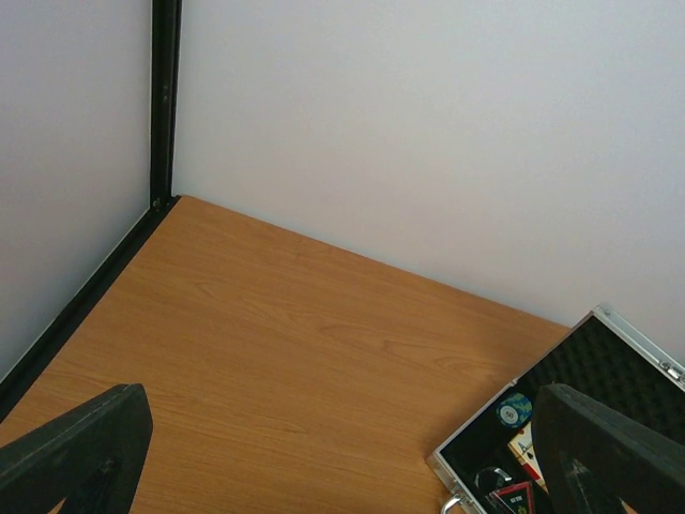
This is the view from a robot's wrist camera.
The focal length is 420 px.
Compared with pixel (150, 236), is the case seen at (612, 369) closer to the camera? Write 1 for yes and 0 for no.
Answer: 1
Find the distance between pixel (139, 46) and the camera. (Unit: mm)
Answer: Its depth is about 583 mm.
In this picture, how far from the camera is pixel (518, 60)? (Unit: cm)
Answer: I'd say 57 cm.
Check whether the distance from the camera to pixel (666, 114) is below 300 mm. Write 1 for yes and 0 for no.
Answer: 0
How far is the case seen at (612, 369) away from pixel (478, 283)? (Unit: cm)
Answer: roughly 33 cm
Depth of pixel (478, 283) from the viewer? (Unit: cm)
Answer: 84 cm from the camera.
